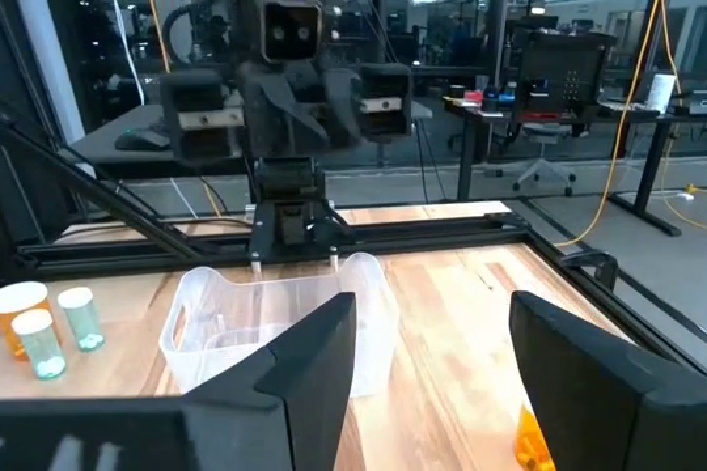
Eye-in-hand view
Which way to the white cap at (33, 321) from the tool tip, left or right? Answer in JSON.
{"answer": "left"}

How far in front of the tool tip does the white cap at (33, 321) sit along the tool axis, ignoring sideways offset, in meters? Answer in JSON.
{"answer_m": 0.224}

